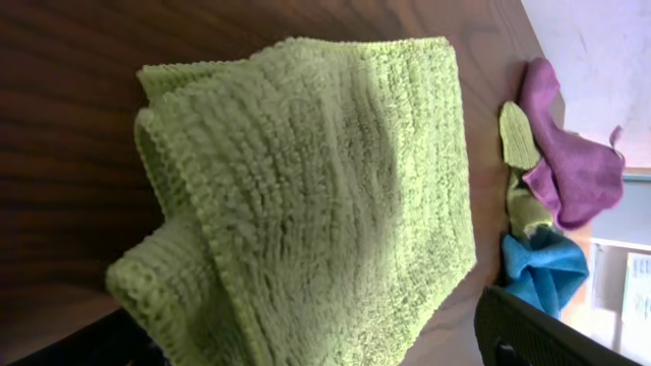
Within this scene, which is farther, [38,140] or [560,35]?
[560,35]

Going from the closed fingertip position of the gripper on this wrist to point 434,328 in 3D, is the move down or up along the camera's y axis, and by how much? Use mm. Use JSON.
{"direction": "down", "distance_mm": 77}

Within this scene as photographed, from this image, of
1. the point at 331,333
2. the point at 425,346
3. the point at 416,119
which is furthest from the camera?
the point at 425,346

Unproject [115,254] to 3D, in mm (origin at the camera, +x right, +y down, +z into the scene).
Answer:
(-55, 18, 84)

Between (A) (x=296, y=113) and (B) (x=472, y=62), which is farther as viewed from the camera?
(B) (x=472, y=62)

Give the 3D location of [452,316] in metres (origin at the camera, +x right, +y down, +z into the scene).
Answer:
(0.105, 0.113, 0.279)

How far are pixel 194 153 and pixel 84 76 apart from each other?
0.037 metres

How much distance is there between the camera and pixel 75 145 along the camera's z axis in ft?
0.248

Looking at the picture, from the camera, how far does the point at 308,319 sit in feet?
0.280

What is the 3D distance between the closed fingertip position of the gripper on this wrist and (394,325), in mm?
37

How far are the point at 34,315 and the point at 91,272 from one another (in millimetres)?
13

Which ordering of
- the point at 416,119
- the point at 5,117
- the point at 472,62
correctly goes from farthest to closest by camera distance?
1. the point at 472,62
2. the point at 416,119
3. the point at 5,117

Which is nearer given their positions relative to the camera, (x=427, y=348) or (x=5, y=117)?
(x=5, y=117)

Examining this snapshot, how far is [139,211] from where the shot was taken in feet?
0.287

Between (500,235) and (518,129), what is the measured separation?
122mm

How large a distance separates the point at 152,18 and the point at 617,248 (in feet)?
10.297

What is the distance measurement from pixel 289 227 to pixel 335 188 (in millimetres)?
18

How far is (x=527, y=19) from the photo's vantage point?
40.2 cm

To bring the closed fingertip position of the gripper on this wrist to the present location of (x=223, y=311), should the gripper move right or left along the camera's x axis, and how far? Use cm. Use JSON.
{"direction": "left", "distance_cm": 2.1}

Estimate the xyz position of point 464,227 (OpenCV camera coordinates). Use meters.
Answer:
(0.065, 0.021, 0.159)

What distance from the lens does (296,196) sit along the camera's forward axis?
0.267ft

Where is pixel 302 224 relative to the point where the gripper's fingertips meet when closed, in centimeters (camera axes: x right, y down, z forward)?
(-0.5, -2.4, -1.3)

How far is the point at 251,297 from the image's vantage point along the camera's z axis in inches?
2.82

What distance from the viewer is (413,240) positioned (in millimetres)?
127

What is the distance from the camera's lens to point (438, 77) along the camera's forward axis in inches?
5.43

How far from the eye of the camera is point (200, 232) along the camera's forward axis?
0.218 ft
